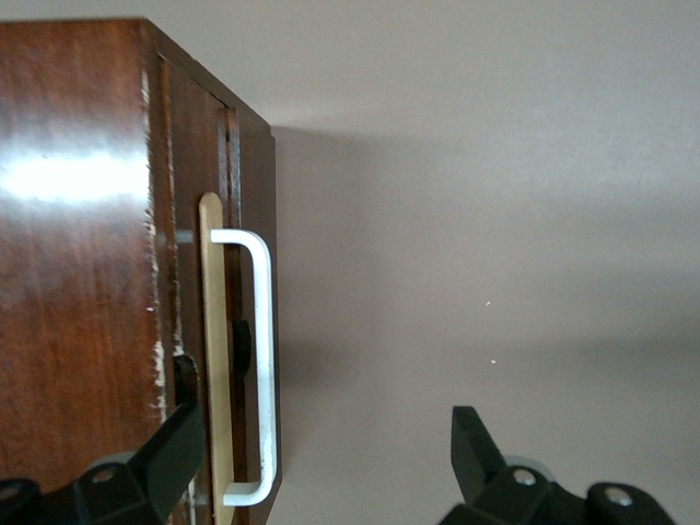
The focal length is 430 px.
estimated depth of the handle at (x=263, y=361): 246 mm.
shift to point the fingers at the handle at (x=263, y=361): 42 mm to the left / 1 mm up.
